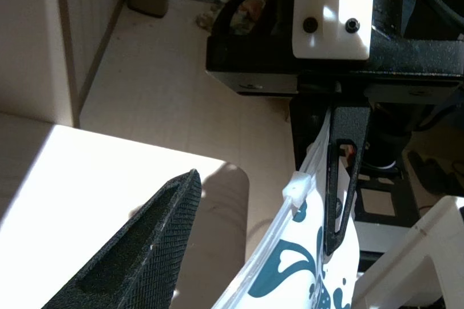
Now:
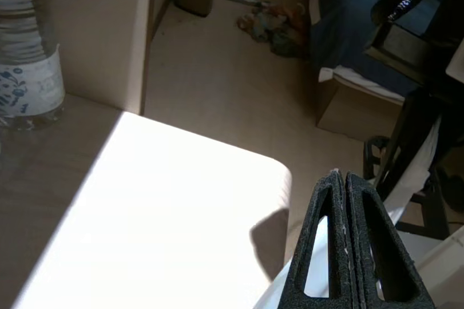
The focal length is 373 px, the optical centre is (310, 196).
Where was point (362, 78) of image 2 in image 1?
hidden
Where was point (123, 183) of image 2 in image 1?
[57, 204]
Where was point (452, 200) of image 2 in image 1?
[429, 184]
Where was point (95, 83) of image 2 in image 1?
[17, 96]
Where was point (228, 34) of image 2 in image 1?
[187, 33]
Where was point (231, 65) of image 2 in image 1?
[193, 66]
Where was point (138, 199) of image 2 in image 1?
[74, 220]
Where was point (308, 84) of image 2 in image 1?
hidden
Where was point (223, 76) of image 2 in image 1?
[186, 77]
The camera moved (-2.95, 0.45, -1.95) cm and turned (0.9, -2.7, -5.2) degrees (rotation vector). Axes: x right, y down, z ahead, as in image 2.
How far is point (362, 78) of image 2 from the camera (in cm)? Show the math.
In image 1: hidden, so can't triangulate
Depth by eye ≈ 148.1 cm
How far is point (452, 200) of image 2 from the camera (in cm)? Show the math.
In image 1: (429, 184)
Lens distortion: small
Corrected for the turn = (429, 184) rotated by (-0.9, 2.7, 5.2) degrees = (449, 202)
Disparity in x = 449 - 452 = -3 px, too small to triangulate
Depth by eye ≈ 184.0 cm
